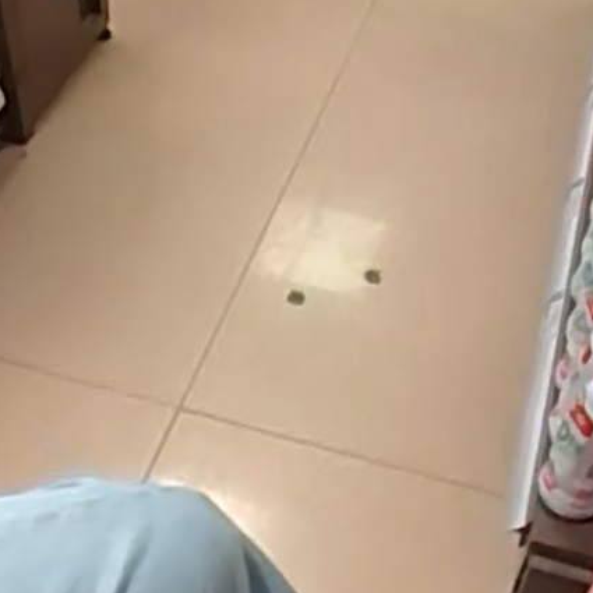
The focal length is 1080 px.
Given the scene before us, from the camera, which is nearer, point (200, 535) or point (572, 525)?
point (200, 535)

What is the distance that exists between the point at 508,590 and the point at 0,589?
68.0 cm

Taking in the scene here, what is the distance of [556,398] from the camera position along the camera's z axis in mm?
1027

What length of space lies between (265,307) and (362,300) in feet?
0.411

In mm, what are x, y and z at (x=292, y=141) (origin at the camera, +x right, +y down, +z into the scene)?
(-5, -210, 1464)

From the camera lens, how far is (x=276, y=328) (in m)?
1.331

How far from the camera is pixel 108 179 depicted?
4.846 feet

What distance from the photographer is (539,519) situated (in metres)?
1.000

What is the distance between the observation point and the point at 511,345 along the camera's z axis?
1327 millimetres

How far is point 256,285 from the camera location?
1.377 m

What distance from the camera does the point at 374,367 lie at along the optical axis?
1.327m

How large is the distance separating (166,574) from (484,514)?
0.656 meters

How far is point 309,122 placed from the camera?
1.481 meters

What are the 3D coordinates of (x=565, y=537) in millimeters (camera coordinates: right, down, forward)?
(252, 227, 996)

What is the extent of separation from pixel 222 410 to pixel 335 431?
0.134 metres

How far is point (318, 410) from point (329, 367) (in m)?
0.063

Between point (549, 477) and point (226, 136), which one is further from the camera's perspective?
point (226, 136)

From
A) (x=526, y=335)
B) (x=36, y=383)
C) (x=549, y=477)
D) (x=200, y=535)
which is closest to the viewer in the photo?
(x=200, y=535)

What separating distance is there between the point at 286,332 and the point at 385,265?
6.86 inches

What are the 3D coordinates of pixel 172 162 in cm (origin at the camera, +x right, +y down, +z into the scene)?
(-16.8, -18.3, 148.2)

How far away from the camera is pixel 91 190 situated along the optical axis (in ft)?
4.822

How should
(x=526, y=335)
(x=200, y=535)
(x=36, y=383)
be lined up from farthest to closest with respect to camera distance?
(x=526, y=335)
(x=36, y=383)
(x=200, y=535)

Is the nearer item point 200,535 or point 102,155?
point 200,535
